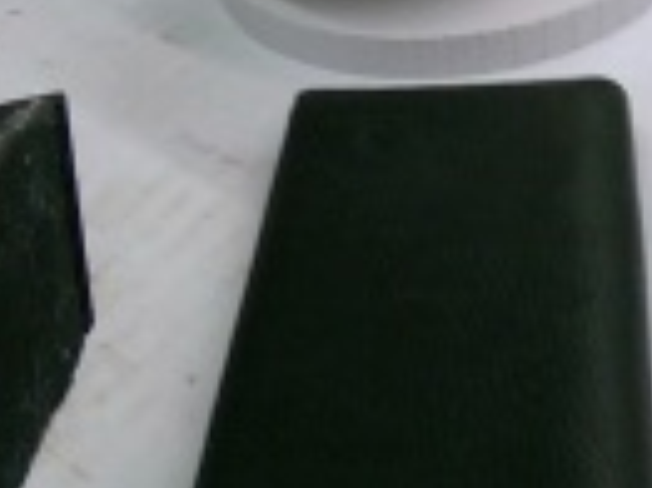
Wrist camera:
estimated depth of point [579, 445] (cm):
20.7
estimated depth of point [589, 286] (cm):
23.5
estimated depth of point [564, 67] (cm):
32.5
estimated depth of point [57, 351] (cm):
10.3
